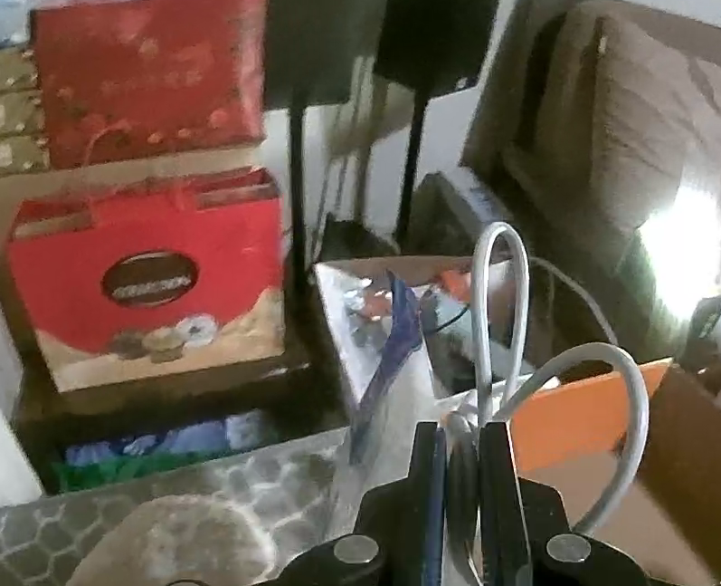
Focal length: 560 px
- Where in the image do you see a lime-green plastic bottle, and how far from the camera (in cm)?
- I don't see any lime-green plastic bottle in this image.
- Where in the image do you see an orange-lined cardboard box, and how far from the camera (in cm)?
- (698, 466), 37.0 centimeters
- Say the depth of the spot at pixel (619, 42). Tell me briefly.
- The spot at pixel (619, 42) has a depth from the camera of 84.3 centimeters.
